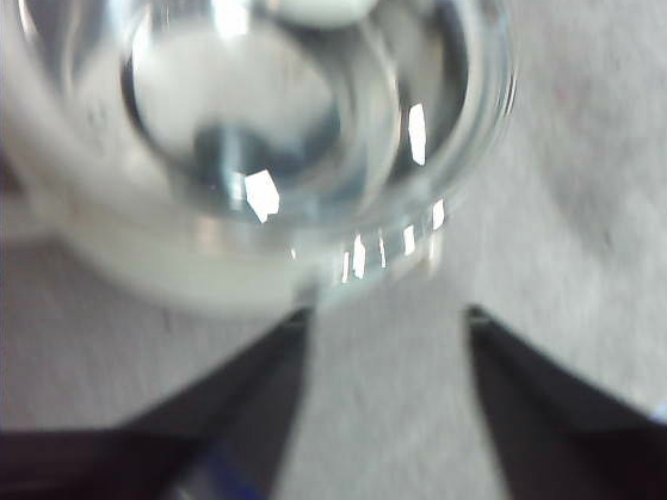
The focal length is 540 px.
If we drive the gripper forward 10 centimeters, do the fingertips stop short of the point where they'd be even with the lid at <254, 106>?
yep

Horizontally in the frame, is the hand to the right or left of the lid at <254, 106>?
right

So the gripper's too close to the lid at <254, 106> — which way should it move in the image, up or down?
down

